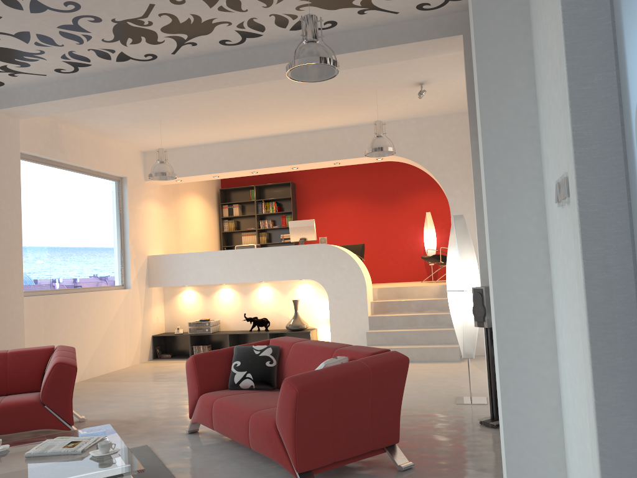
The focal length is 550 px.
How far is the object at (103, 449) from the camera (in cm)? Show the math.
Edges: (89, 452), (116, 444)
Physical size ≈ 16.9 cm
Size in pixels = √((116 - 89)² + (452 - 444)²) = 28 px
Distance from the camera = focal length · physical size / size in pixels = 550 · 16.9 / 28 = 332.0 cm
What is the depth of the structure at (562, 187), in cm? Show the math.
Edges: (563, 174), (562, 205)
Physical size ≈ 8.8 cm
Size in pixels = √((563 - 562)² + (205 - 174)²) = 31 px
Distance from the camera = focal length · physical size / size in pixels = 550 · 8.8 / 31 = 156.1 cm
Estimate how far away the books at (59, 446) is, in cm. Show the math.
Edges: (25, 456), (104, 437)
Physical size ≈ 50.9 cm
Size in pixels = √((104 - 25)² + (456 - 437)²) = 81 px
Distance from the camera = focal length · physical size / size in pixels = 550 · 50.9 / 81 = 345.6 cm
